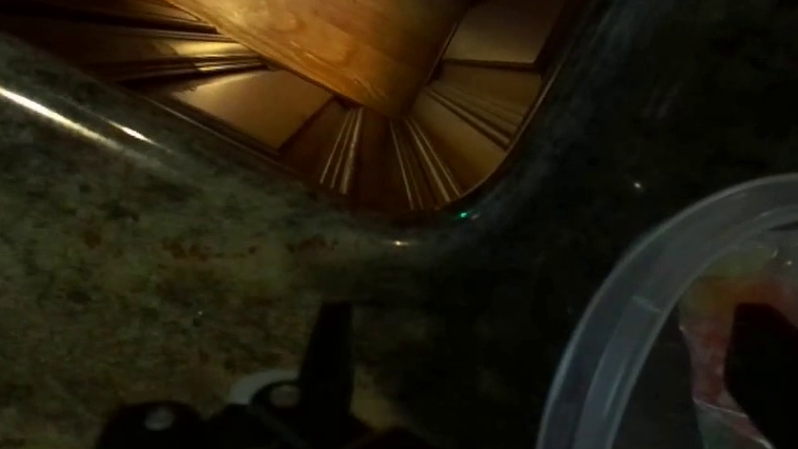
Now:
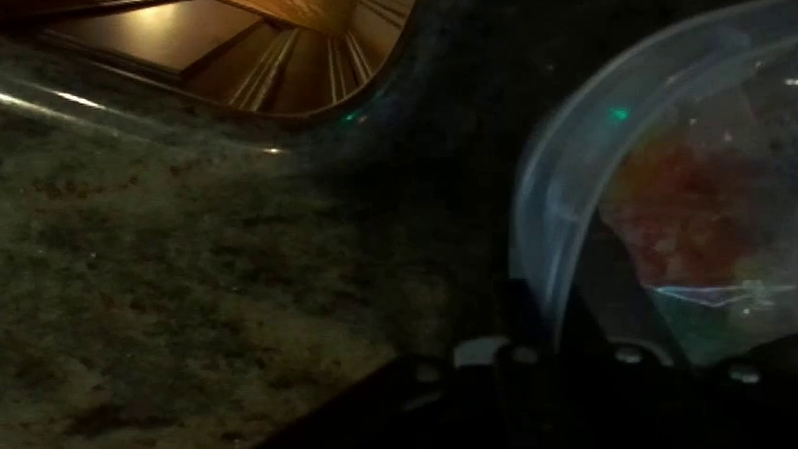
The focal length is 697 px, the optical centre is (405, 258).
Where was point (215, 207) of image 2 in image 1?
[319, 285]
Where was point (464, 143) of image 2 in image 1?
[556, 258]
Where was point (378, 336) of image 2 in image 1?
[444, 427]
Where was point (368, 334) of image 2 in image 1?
[437, 423]
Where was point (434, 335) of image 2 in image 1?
[499, 433]
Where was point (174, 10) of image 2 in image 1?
[260, 81]
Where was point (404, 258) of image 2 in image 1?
[483, 356]
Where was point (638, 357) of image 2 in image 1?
on the gripper
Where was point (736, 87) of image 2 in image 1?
out of view
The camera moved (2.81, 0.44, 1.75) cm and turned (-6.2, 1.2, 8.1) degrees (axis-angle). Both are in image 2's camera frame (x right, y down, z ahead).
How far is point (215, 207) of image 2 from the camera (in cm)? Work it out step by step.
In image 1: (319, 285)
Lens distortion: small
With the camera's turn undone = (319, 285) rotated by (6.2, -1.2, -8.1) degrees = (303, 223)
Shift in x = 303 - 215 = 88 px
Pixels from centre = 303 - 405 = -102 px
Depth = (focal length · move right - pixels from centre · move ahead) / shift = (697 · 2.81 - (-102) · 1.75) / 88 = (1958.57 - (-178.5)) / 88 = 2137.07 / 88 = 24.3 cm
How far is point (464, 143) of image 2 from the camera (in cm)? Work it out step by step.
In image 1: (556, 258)
Lens distortion: small
With the camera's turn undone = (556, 258) rotated by (6.2, -1.2, -8.1) degrees = (535, 162)
Shift in x = 535 - 464 = 71 px
Pixels from centre = 535 - 405 = 130 px
Depth = (focal length · move right - pixels from centre · move ahead) / shift = (697 · 2.81 - 130 · 1.75) / 71 = (1958.57 - 227.5) / 71 = 1731.07 / 71 = 24.4 cm
